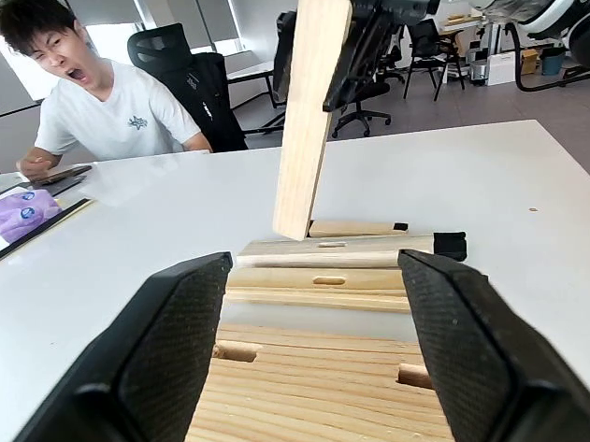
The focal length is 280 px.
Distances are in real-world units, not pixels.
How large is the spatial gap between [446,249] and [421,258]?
8.10 inches

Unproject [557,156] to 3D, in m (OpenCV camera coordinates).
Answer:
(0.373, -0.092, 0.394)

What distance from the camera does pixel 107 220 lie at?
0.552 metres

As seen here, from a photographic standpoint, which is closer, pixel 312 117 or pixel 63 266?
pixel 312 117

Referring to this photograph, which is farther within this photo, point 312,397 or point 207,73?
point 207,73

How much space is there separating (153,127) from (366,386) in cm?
112.0

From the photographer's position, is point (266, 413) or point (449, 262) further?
point (266, 413)

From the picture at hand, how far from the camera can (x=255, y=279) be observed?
28.1 cm

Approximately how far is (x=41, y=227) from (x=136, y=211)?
0.635ft

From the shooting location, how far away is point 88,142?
105.4 centimetres

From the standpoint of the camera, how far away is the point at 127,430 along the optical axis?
4.9 cm

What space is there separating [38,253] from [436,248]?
61.0cm

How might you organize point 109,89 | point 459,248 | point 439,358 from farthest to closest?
point 109,89
point 459,248
point 439,358

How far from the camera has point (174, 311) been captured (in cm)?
6.3

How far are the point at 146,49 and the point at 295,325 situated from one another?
4.711ft

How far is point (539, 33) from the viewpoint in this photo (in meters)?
0.270

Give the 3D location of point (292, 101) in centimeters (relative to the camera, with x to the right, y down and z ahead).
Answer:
(-0.2, -8.2, 20.3)

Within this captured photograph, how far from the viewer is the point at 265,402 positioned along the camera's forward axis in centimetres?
17.3

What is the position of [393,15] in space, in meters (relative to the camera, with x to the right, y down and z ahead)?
(0.064, -0.133, 0.191)

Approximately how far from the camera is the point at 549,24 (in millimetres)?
252

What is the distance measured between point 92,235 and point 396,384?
0.544 meters

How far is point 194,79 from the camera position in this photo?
49.75 inches

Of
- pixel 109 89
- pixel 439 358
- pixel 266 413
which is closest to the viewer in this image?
pixel 439 358
